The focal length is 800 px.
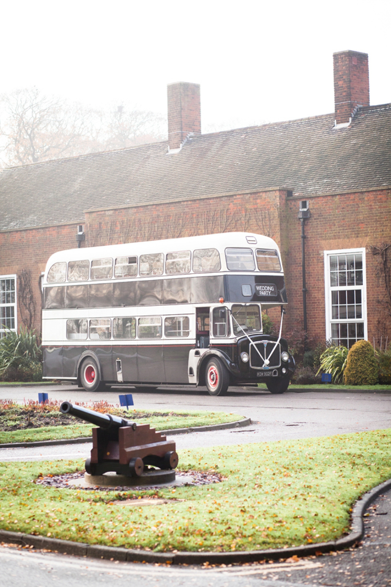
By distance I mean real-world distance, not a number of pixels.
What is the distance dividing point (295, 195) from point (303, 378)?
6180 mm

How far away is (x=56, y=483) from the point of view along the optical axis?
350 inches

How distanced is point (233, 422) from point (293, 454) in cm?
401

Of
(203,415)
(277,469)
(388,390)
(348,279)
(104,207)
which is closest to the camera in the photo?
(277,469)

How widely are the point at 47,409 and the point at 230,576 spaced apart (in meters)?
11.2

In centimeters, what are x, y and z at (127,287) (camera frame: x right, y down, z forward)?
(-200, -18, 2356)

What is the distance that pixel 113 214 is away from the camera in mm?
30938

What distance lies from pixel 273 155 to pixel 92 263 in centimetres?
868

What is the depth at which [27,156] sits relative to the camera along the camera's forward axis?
57.3 m

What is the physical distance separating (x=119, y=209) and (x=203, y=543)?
2514 centimetres

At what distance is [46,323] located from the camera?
25.8 meters

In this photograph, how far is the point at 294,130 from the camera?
99.6ft

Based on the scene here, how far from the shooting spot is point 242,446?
1125 centimetres

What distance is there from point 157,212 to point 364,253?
325 inches

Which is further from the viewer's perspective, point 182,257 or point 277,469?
point 182,257

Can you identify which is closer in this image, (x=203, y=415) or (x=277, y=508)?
(x=277, y=508)

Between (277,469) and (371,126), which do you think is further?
(371,126)

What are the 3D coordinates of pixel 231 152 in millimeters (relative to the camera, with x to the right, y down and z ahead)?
(1396, -5449, 31141)

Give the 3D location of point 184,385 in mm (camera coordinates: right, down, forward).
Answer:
(-318, 2704, 23672)

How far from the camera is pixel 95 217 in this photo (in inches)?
1240

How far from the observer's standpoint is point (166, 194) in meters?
30.4

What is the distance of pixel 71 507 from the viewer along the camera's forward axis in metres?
7.52

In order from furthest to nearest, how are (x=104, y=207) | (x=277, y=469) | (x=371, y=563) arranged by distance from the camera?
(x=104, y=207)
(x=277, y=469)
(x=371, y=563)
